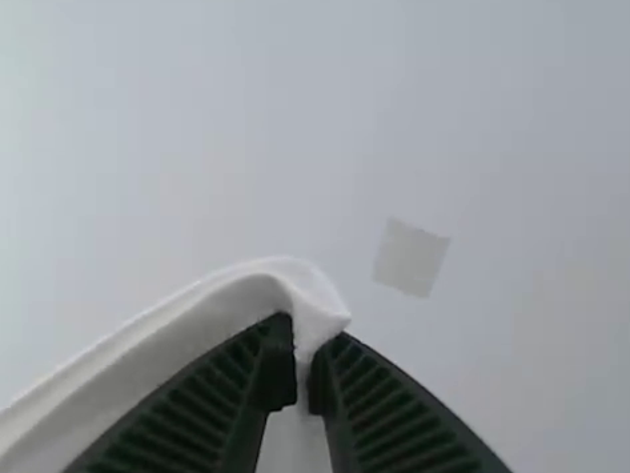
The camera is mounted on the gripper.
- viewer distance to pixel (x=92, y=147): 60.2 cm
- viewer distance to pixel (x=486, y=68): 46.7 cm
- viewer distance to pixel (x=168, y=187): 57.7 cm
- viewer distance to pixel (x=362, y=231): 51.5 cm
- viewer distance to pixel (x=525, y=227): 46.8 cm
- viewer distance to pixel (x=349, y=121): 51.0 cm
